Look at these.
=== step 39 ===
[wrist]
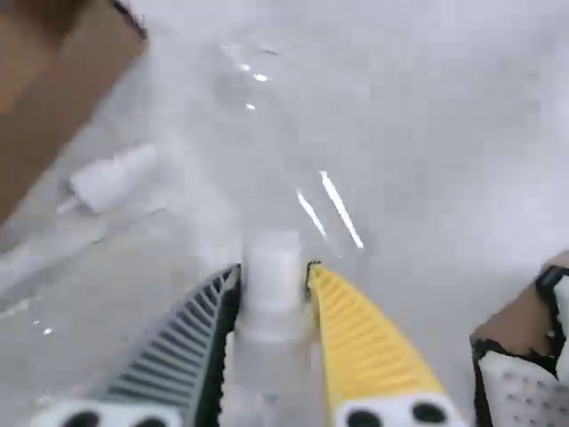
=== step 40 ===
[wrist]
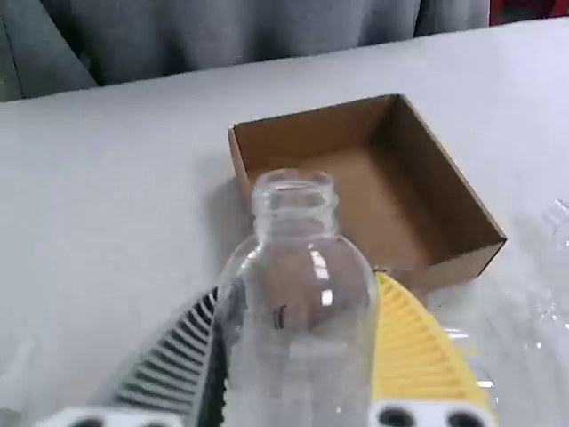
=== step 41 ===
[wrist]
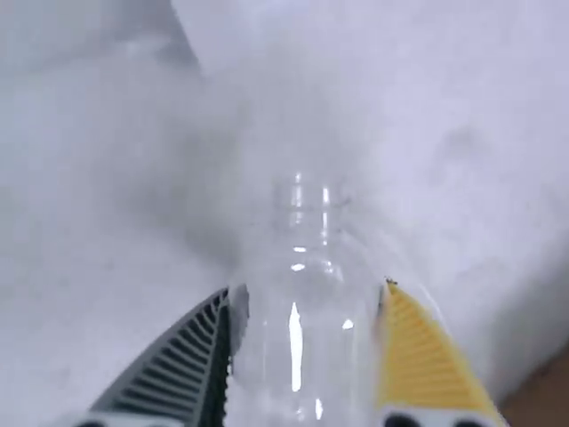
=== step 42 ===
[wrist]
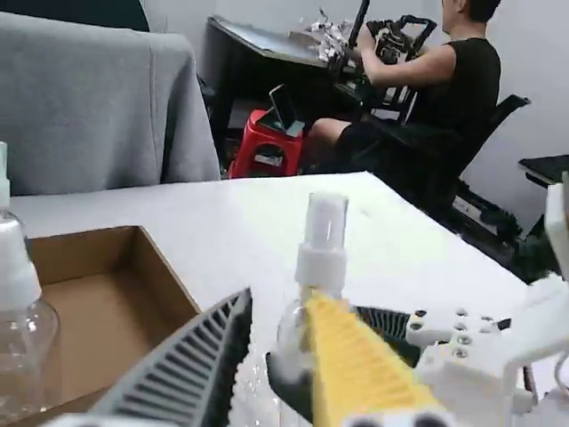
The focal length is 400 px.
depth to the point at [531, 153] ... 2200 millimeters
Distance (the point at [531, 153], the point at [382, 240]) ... 2053 millimeters
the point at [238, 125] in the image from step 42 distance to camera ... 2105 millimeters
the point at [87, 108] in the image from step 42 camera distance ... 443 millimeters
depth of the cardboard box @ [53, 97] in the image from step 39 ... 165 millimeters
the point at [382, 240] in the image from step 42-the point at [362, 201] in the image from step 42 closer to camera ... the point at [382, 240] in the image from step 42
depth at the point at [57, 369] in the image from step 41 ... 137 millimeters
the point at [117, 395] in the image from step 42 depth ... 79 millimeters
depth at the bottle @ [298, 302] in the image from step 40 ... 92 millimeters
